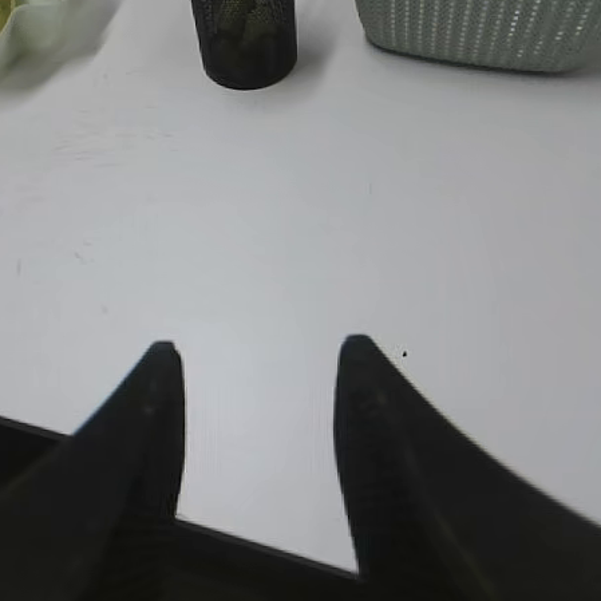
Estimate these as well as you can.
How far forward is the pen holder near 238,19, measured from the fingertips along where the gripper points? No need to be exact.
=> 15 in
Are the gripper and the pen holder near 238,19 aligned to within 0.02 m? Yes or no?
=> No
